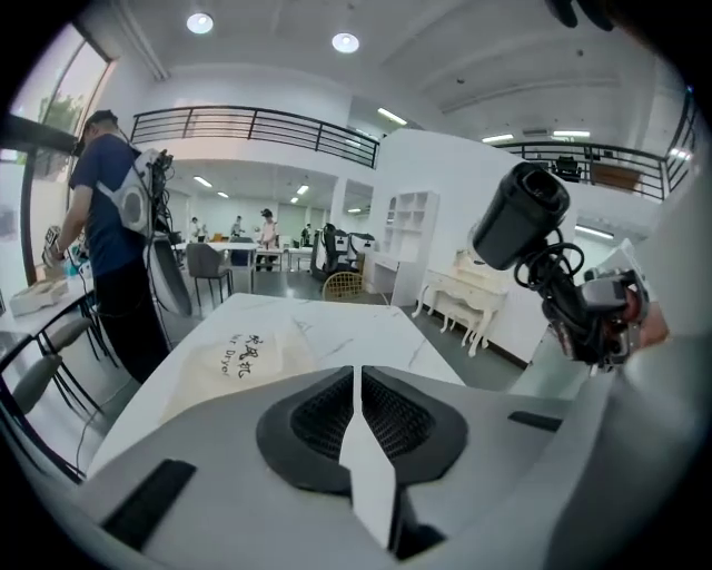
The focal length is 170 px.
Estimate the camera's range to the surface at (374, 206).
Roughly 4.10 meters
Is the surface at (269, 273) set back farther from the camera than the surface at (405, 278)?
Yep
Estimate depth: the surface at (403, 246).
Roughly 3.12 meters
Report the depth value at the surface at (336, 164).
Roughly 3.65 meters
Which object has the greater depth, the surface at (422, 172) or the surface at (397, 158)?
The surface at (397, 158)
